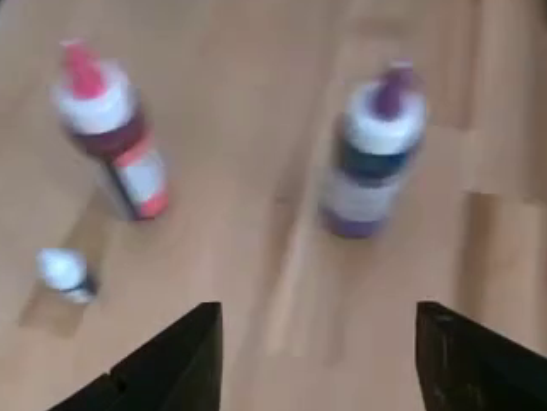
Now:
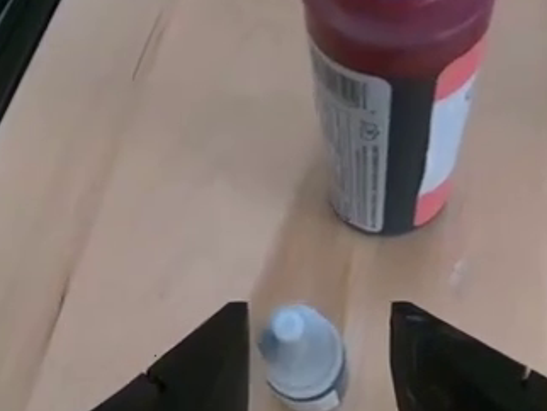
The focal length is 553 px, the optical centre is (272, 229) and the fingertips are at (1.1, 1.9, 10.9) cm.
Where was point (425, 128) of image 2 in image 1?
[124, 177]
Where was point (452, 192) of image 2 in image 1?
[171, 200]
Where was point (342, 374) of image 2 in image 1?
[91, 283]
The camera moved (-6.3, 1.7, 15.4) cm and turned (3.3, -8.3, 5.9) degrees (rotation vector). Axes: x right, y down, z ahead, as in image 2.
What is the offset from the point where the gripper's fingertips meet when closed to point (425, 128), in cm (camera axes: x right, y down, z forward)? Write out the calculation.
In image 1: (124, 177)
Lens distortion: small
With the camera's turn undone = (124, 177) rotated by (-3.3, 8.3, -5.9) degrees = (205, 221)
Parallax in x = 205 - 425 = -220 px
Pixels from centre = 205 - 272 = -67 px
Depth = (focal length * move right - pixels from centre * move ahead) / parallax = (553 * (-6.3) - (-67) * 15.4) / (-220) = (-3483.9 - (-1031.8)) / (-220) = -2452.1 / (-220) = 11.1 cm
Right of the camera = (x - centre x) * depth / focal length = (425 - 272) * 11.1 / 553 = 3.1 cm
Down from the camera = (y - centre y) * depth / focal length = (128 - 229) * 11.1 / 553 = -2.0 cm
Offset = (right, down, depth) - fingertips = (3.1, -2.0, 11.1) - (1.1, 1.9, 10.9) = (2.0, -3.9, 0.2) cm
Between the fingers? no
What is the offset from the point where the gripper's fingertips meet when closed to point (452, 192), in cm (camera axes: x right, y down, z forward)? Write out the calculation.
In image 1: (171, 200)
Lens distortion: small
With the camera's turn undone = (171, 200) rotated by (-3.3, 8.3, -5.9) degrees = (251, 238)
Parallax in x = 251 - 452 = -201 px
Pixels from centre = 251 - 272 = -21 px
Depth = (focal length * move right - pixels from centre * move ahead) / parallax = (553 * (-6.3) - (-21) * 15.4) / (-201) = (-3483.9 - (-323.4)) / (-201) = -3160.5 / (-201) = 15.7 cm
Right of the camera = (x - centre x) * depth / focal length = (452 - 272) * 15.7 / 553 = 5.1 cm
Down from the camera = (y - centre y) * depth / focal length = (192 - 229) * 15.7 / 553 = -1.1 cm
Offset = (right, down, depth) - fingertips = (5.1, -1.1, 15.7) - (1.1, 1.9, 10.9) = (4.0, -3.0, 4.8) cm
Between the fingers? no
